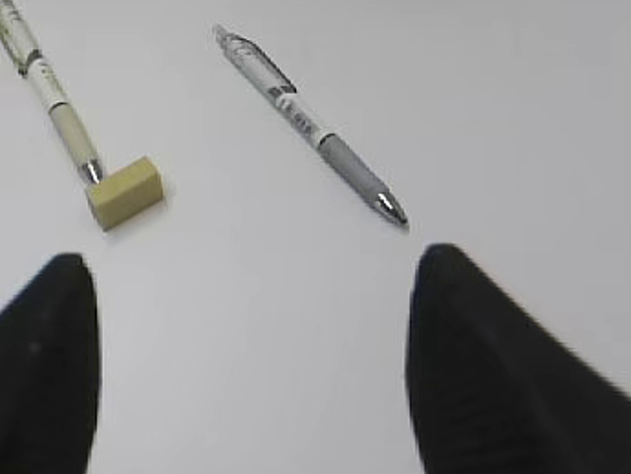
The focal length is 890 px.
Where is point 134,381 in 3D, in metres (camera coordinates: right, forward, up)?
(-0.071, 0.357, -0.056)

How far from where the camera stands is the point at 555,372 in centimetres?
9.0

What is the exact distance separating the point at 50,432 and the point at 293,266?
0.28 metres

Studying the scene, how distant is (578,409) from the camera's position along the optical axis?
84 millimetres

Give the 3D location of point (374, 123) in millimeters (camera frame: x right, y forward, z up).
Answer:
(28, 424, 54)

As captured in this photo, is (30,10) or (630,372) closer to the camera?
(630,372)

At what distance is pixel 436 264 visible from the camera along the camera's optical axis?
0.11 meters

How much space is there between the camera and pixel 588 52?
1.475ft

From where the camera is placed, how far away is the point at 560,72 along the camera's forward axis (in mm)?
442

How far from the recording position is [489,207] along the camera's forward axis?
0.40 m

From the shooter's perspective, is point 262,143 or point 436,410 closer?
point 436,410

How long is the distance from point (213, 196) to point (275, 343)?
7.5cm

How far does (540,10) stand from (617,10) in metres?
0.04

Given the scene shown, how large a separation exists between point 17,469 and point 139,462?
0.26 m

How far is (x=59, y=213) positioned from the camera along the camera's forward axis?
1.297 feet

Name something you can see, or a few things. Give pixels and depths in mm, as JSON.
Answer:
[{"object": "grey pen", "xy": [308, 121], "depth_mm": 415}]

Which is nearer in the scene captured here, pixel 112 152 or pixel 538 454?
pixel 538 454

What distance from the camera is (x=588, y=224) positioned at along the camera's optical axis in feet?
1.31
